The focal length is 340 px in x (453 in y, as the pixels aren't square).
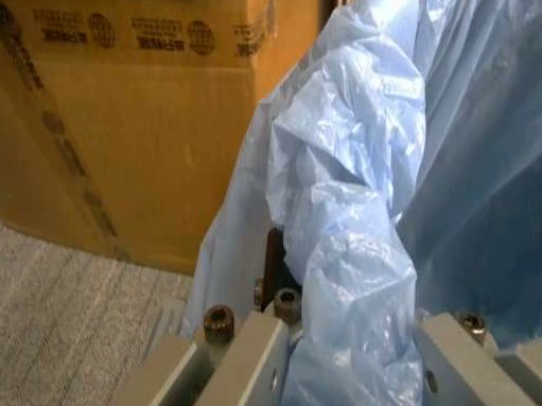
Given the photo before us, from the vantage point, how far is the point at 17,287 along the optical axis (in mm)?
570

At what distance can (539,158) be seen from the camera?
0.603ft

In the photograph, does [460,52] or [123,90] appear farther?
[123,90]

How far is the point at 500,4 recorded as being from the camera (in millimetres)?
151

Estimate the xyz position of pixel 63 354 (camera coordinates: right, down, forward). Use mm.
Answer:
(-297, 163, 501)

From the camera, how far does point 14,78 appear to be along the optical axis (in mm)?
407

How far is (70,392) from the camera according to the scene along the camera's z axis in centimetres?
46.8

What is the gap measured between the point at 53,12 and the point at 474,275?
409 millimetres

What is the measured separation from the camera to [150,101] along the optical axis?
1.249ft

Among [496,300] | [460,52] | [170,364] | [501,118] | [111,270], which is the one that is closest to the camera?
[170,364]

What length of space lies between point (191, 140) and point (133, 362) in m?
0.26

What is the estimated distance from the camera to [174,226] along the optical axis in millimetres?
492

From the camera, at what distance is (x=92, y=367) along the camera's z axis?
1.597ft

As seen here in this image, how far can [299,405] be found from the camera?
8.4 cm

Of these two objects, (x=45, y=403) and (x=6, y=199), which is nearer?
(x=45, y=403)

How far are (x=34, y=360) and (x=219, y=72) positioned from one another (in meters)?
0.42

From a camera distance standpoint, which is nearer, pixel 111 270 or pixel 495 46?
pixel 495 46

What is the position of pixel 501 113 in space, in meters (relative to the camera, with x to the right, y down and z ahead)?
(0.129, -0.037, 0.183)

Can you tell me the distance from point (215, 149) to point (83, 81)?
0.15 meters

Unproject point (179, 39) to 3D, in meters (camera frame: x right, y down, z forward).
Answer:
(-0.087, -0.117, 0.336)

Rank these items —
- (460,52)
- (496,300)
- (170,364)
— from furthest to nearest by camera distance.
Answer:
(496,300) → (460,52) → (170,364)

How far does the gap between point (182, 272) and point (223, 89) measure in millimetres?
276

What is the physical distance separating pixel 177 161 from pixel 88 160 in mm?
126
